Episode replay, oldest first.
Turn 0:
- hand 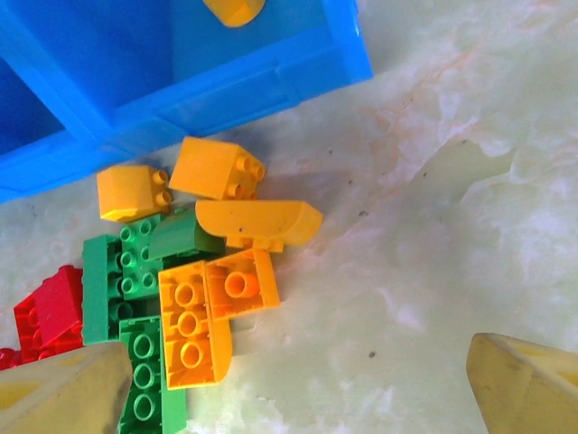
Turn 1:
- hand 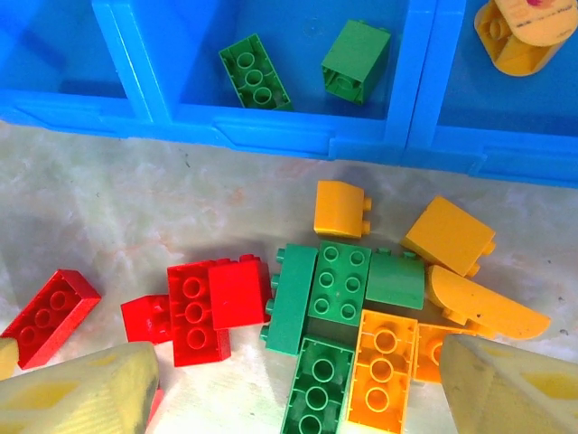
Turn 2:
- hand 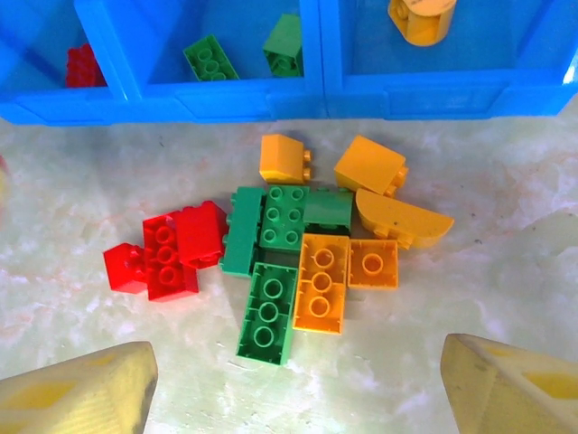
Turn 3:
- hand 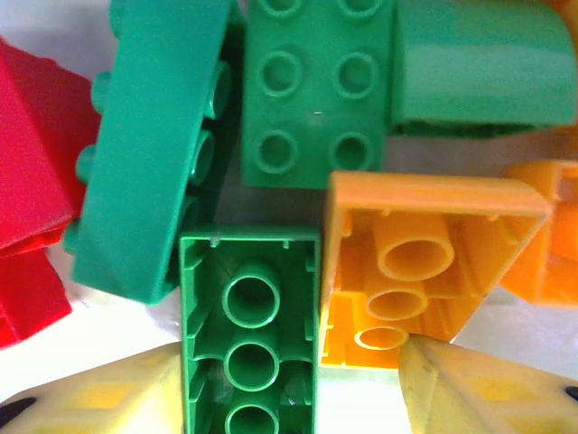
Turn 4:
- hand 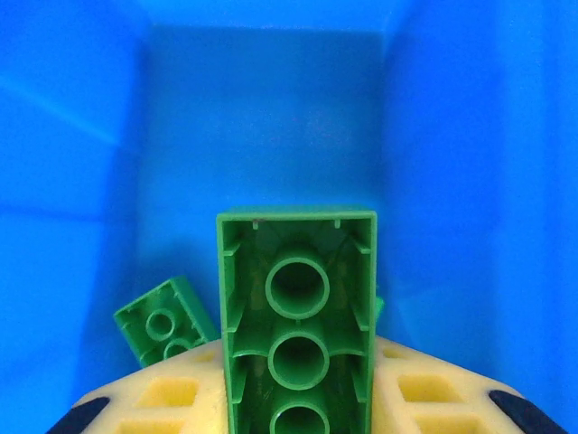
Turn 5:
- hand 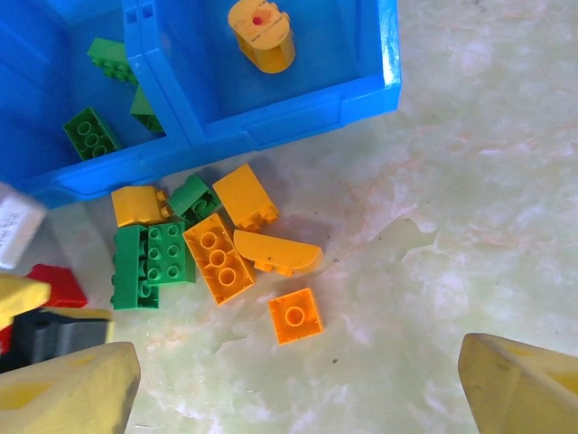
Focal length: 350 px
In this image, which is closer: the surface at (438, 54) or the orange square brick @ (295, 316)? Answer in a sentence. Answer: The orange square brick @ (295, 316) sits closer.
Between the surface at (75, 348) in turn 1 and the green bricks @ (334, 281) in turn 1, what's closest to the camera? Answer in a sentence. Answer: The green bricks @ (334, 281) in turn 1 is closer to the camera.
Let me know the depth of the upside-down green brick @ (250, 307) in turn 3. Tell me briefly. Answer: Depth: 7.7 cm.
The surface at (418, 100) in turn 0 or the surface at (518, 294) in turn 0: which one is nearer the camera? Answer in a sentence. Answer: It looks like the surface at (518, 294) in turn 0 is nearer.
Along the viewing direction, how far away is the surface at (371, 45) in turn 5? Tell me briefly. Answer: Close to 24.3 cm.
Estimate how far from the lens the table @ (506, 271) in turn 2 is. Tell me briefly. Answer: About 23.3 cm.
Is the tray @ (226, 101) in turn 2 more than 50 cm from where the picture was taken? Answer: no
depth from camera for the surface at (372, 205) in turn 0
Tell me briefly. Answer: Depth: 18.9 cm.
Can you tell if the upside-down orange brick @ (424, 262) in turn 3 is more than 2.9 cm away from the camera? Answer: yes
